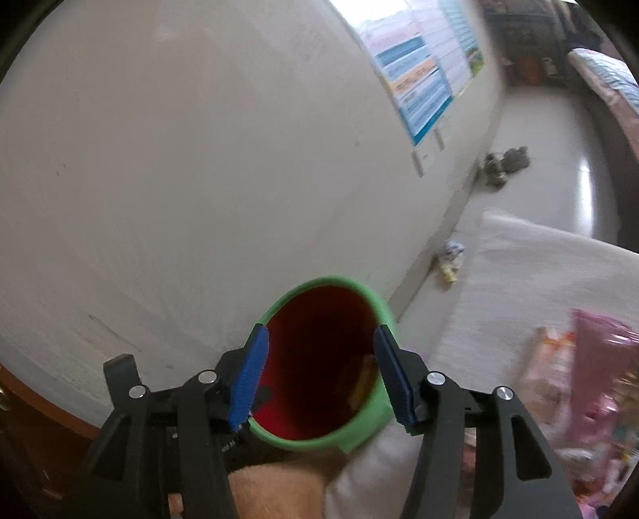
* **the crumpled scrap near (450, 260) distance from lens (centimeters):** 76.3
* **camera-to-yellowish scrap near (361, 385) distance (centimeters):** 39.7
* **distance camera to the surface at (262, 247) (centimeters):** 43.5
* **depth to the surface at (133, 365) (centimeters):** 12.5
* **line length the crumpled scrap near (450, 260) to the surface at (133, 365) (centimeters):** 86.4
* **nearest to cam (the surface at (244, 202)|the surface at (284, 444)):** surface at (284, 444)
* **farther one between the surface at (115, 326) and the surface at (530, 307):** surface at (115, 326)
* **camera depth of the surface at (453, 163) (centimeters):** 77.9
